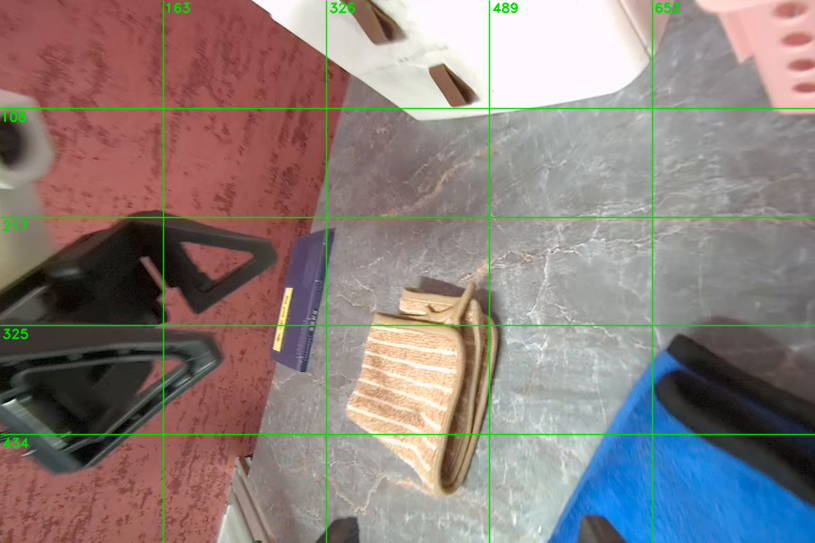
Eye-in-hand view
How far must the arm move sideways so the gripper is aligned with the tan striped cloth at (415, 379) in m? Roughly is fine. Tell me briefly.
That's 0.04 meters to the left.
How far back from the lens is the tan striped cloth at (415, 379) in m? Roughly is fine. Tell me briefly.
Its depth is about 0.31 meters.
